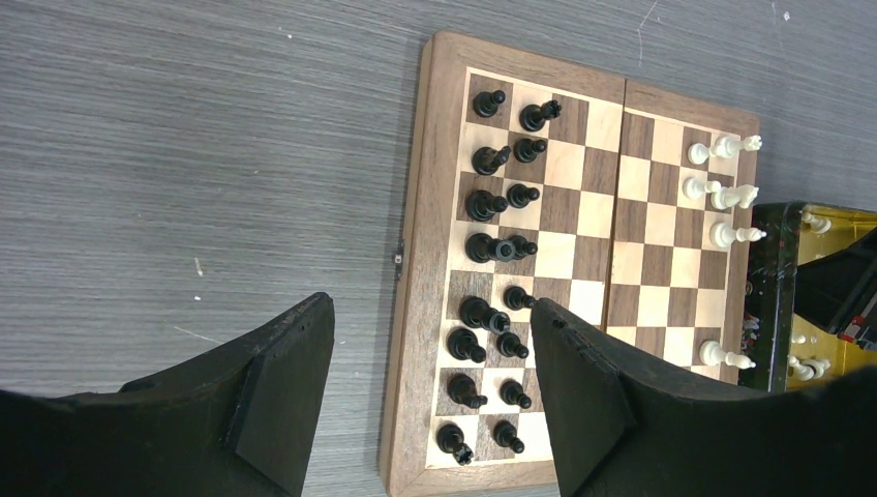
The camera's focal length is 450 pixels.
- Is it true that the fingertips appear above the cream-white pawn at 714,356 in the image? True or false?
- True.
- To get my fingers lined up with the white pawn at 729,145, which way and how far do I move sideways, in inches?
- 9.0 inches to the right.
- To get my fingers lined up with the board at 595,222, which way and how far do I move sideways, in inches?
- 4.4 inches to the right.
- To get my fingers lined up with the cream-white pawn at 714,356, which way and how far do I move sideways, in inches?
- 8.6 inches to the right.
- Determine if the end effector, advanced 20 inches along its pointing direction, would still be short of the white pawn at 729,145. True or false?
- false
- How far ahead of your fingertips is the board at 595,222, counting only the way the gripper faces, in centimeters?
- 13.3 centimeters.
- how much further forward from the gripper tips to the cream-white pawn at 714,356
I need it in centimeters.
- About 7.7 centimeters along the axis.
